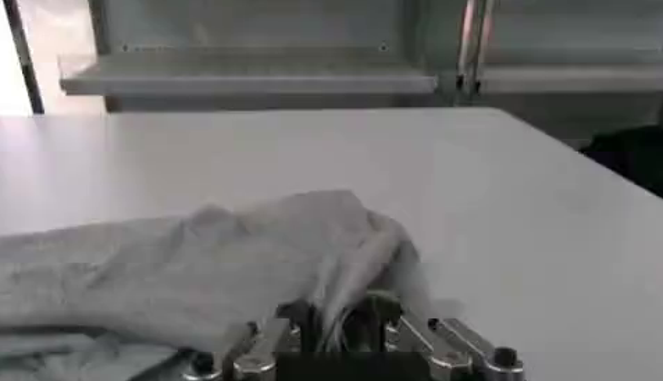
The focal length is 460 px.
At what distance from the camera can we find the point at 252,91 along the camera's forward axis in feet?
3.69

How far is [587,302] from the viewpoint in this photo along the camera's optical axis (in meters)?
0.26

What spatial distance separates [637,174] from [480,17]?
2.200 feet

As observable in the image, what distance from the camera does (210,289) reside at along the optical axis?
0.796ft

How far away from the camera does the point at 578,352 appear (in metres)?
0.22

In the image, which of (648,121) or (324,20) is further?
(648,121)

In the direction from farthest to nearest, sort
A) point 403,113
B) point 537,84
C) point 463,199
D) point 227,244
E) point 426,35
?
point 426,35
point 537,84
point 403,113
point 463,199
point 227,244

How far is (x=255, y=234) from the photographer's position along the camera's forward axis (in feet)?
0.96

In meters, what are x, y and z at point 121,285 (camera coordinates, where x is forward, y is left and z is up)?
(0.242, 0.113, -0.051)

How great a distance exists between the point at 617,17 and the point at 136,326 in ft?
5.96

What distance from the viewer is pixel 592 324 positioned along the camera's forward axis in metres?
0.24

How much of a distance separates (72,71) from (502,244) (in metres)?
1.15

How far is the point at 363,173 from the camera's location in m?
0.43

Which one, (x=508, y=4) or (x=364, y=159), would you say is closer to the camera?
(x=364, y=159)

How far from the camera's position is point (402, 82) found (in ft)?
3.84

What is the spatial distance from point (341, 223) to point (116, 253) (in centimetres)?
13.6

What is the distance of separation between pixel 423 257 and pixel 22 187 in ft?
1.11

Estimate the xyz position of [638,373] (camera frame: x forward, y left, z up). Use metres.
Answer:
(0.208, -0.143, -0.085)

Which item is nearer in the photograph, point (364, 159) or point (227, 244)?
point (227, 244)

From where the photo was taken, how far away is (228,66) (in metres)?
1.23

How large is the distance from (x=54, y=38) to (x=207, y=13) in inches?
23.94

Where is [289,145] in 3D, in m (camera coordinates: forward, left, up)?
(0.499, 0.045, 0.048)

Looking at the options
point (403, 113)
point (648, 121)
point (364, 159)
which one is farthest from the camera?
point (648, 121)
